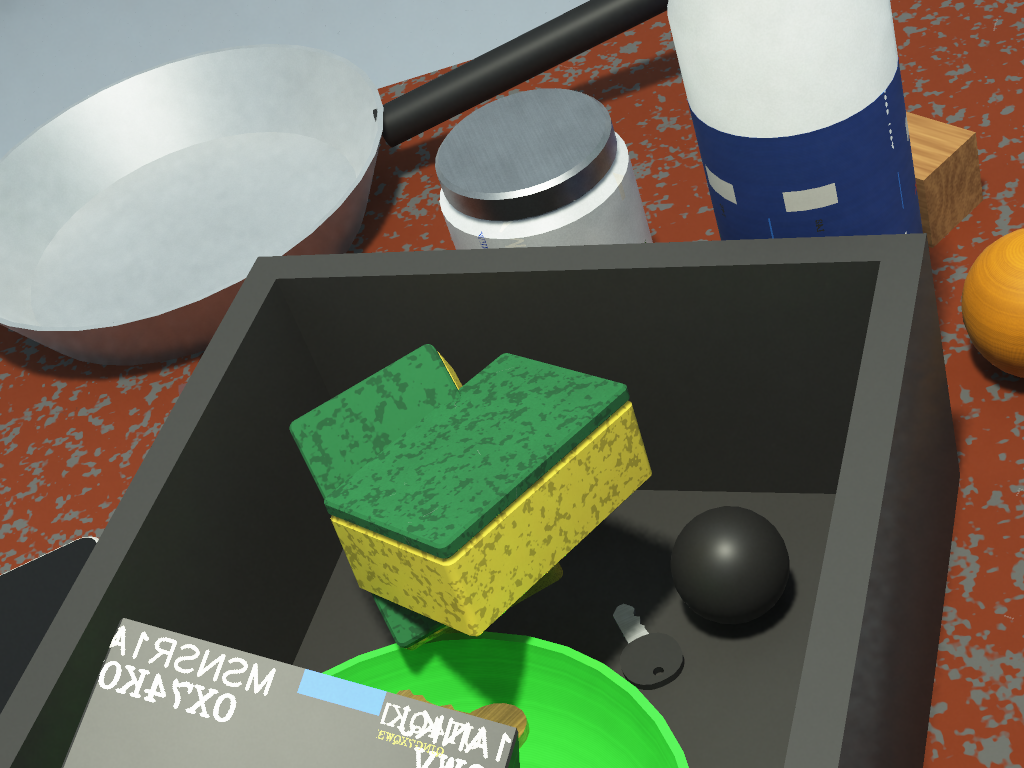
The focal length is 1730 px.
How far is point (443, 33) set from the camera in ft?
8.14

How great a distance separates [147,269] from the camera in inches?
35.88

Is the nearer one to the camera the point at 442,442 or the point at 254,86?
the point at 442,442

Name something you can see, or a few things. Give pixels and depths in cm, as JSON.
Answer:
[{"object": "pan", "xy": [220, 181], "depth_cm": 95.6}, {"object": "key", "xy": [647, 652], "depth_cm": 63.3}]

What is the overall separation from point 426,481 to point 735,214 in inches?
6.38

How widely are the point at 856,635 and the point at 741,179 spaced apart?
20.5 centimetres

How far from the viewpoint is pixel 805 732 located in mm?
453

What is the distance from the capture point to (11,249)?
93.6 centimetres

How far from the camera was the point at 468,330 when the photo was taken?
2.165 ft

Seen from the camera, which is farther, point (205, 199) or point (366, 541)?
point (205, 199)

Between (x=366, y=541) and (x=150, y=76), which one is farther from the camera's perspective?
(x=150, y=76)

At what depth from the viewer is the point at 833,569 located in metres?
0.49

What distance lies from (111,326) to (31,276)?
0.489 ft

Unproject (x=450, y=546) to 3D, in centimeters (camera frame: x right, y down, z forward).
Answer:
(-1.9, 5.0, 53.2)

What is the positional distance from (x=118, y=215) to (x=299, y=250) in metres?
0.18

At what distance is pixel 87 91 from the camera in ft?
8.67

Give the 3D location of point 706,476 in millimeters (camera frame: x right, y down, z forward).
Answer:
(77, 37, 682)

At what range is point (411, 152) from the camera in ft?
3.06
